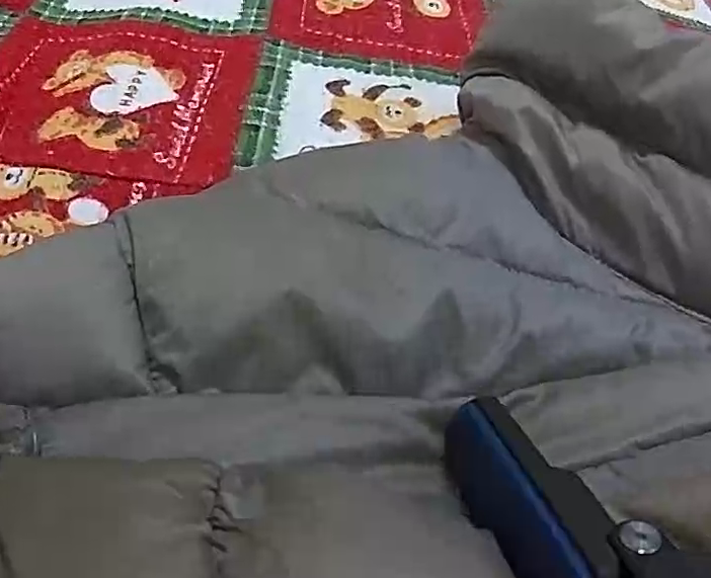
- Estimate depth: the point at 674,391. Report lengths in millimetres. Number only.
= 126
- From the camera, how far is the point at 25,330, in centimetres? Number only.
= 10.6
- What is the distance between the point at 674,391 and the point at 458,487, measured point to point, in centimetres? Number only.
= 5.8
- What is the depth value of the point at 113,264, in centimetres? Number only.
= 11.8
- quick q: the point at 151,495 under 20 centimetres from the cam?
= Yes.
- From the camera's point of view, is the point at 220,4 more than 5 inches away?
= Yes.
